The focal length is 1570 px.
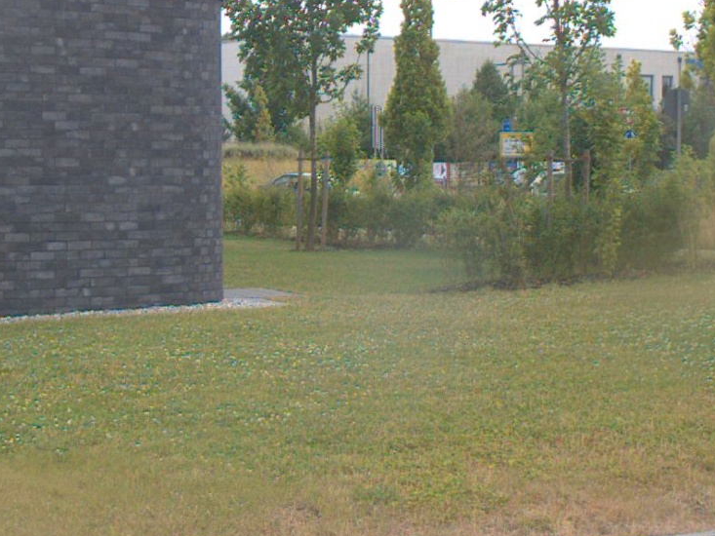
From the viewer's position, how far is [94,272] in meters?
14.4

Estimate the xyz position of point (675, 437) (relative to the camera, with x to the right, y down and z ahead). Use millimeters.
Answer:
(1566, 794, 8005)

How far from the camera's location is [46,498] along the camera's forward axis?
271 inches

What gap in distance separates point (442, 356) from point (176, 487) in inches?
161

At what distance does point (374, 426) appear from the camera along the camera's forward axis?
8160mm

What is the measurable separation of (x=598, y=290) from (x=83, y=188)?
16.8 feet

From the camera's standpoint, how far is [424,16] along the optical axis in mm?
39066

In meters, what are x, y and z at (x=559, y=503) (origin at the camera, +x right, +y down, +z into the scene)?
(0.84, 0.94, 6.81)

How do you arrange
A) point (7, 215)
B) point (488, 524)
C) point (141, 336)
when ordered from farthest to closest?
point (7, 215)
point (141, 336)
point (488, 524)

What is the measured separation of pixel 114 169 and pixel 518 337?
14.7ft

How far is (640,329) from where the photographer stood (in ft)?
39.9

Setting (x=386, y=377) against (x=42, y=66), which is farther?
(x=42, y=66)

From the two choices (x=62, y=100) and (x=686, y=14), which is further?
(x=686, y=14)

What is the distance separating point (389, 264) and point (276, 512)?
46.3 feet

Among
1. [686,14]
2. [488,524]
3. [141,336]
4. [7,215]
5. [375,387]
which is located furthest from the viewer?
[686,14]

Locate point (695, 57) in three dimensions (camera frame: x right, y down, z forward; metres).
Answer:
(6.21, -3.71, 29.28)

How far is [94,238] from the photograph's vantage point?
1439 cm

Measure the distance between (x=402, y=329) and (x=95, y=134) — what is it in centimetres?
362

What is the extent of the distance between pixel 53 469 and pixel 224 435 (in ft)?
3.32

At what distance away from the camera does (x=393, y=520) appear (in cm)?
658

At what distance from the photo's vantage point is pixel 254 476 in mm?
7106

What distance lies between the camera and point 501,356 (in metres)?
10.9

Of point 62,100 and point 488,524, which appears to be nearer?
point 488,524
